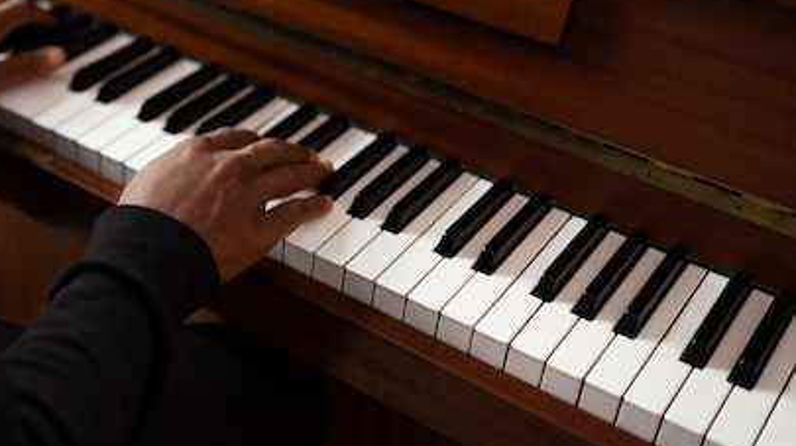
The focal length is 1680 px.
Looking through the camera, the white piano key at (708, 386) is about 88.8 cm away.
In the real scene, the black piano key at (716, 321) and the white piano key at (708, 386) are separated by 4.8 cm, point to point.
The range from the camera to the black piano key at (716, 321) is 92.2 cm.
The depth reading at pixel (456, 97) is 104.0 cm.
